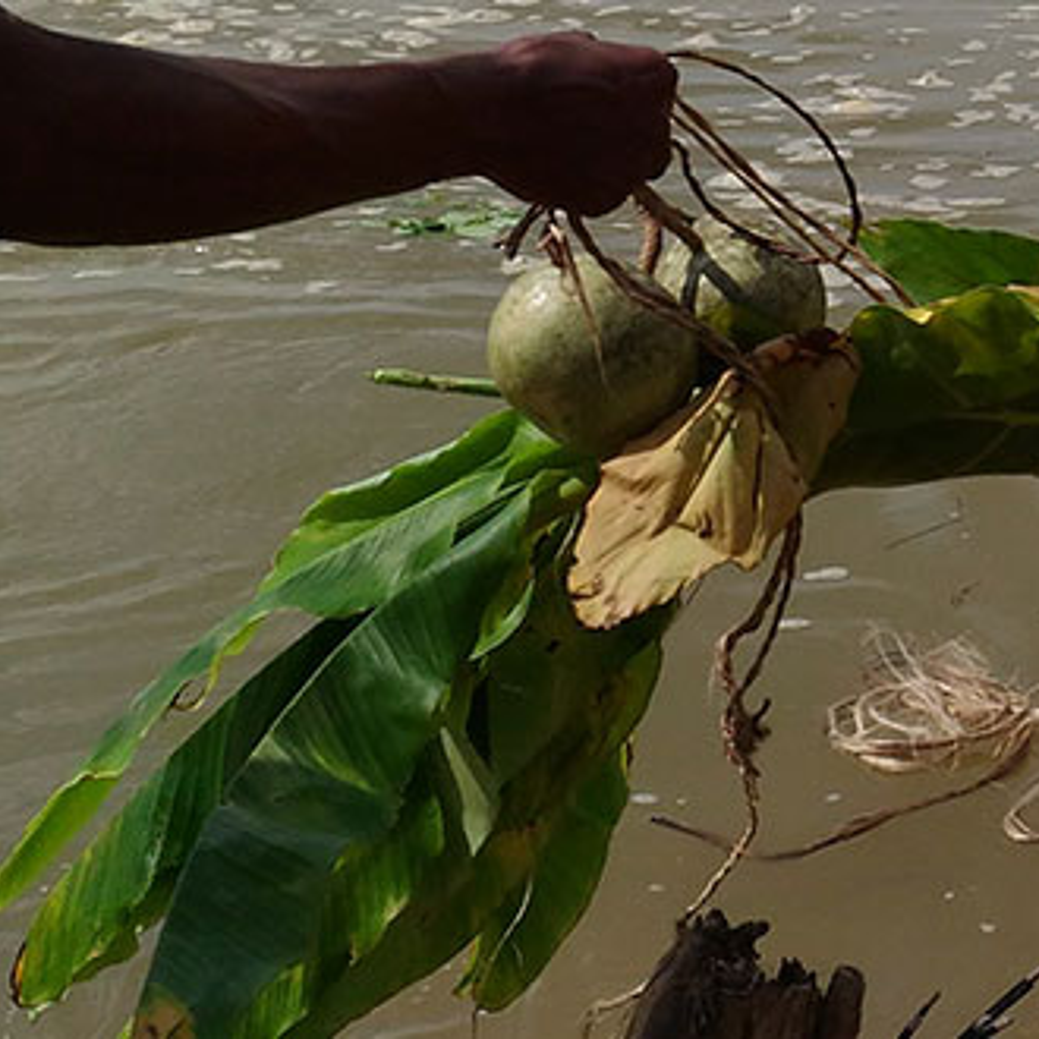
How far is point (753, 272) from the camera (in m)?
2.19
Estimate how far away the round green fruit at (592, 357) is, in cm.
212.1
